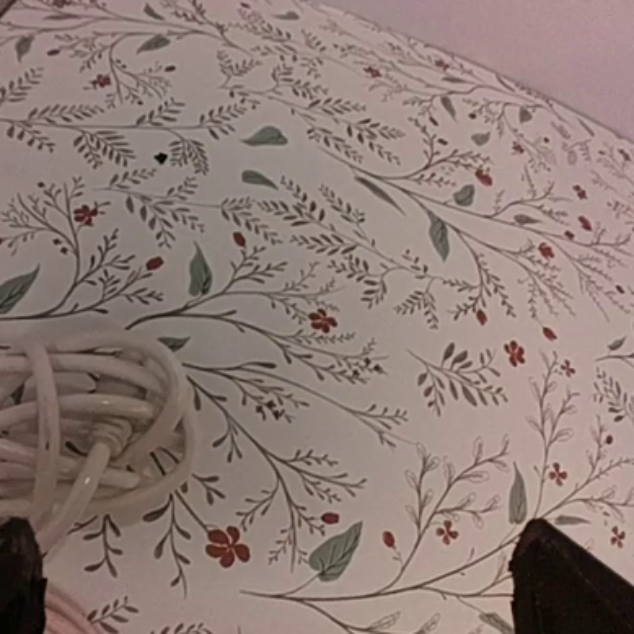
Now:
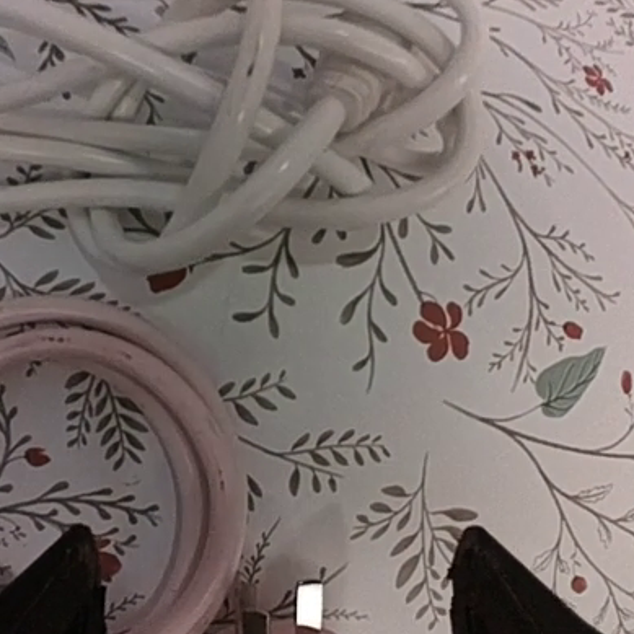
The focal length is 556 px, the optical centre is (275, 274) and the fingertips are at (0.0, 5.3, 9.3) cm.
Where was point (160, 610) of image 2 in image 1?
out of view
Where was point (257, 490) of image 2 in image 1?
out of view
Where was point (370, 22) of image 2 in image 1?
[118, 381]
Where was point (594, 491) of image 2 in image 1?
[384, 620]
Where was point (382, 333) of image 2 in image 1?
[185, 558]
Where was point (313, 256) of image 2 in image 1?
[127, 520]
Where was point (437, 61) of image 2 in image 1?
[161, 397]
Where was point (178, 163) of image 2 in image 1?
[26, 486]
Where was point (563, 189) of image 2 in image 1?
[301, 421]
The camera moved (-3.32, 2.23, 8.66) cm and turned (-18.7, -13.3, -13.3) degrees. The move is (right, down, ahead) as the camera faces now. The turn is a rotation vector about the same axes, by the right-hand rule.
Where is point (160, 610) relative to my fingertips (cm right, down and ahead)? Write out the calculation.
Same point in image 1: out of view, so can't triangulate
Depth by eye ≈ 12.2 cm
Right of the camera ≈ -2.9 cm
Down from the camera ≈ 8.6 cm
From the fingertips = (right, down, depth) − fingertips = (-2.9, 8.6, 12.2) − (0.0, 5.3, 9.3) = (-2.9, 3.3, 2.9) cm
Is that point where the fingertips would close? no
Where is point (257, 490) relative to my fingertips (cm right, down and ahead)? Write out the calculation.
Same point in image 1: out of view, so can't triangulate
Depth by eye ≈ 14.1 cm
Right of the camera ≈ -0.5 cm
Down from the camera ≈ 5.8 cm
From the fingertips = (right, down, depth) − fingertips = (-0.5, 5.8, 14.1) − (0.0, 5.3, 9.3) = (-0.5, 0.5, 4.8) cm
Is that point where the fingertips would close? no
